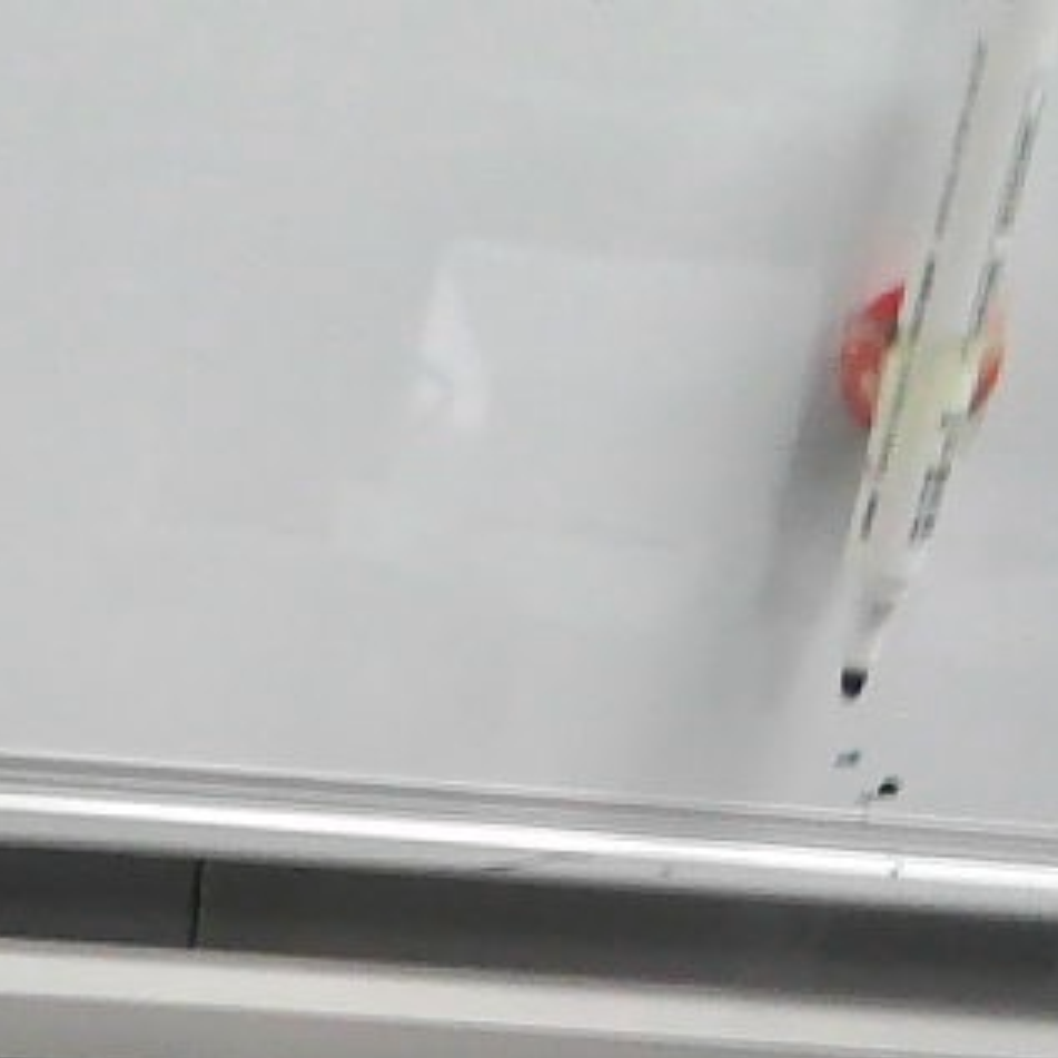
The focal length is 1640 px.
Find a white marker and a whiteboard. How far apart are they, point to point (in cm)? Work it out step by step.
White marker: at (929, 375), depth ~ 28.3 cm
Whiteboard: at (255, 385), depth ~ 29.9 cm
Difference in the image plane ~ 11.7 cm
Depth difference = 29.9 - 28.3 = 1.6 cm
Distance = sqrt(difference in the image plane**2 + depth difference**2) = sqrt(11.7**2 + 1.6**2) = 11.8 cm
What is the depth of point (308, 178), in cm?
28.4
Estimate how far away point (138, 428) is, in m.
0.302
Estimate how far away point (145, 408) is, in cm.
30.0
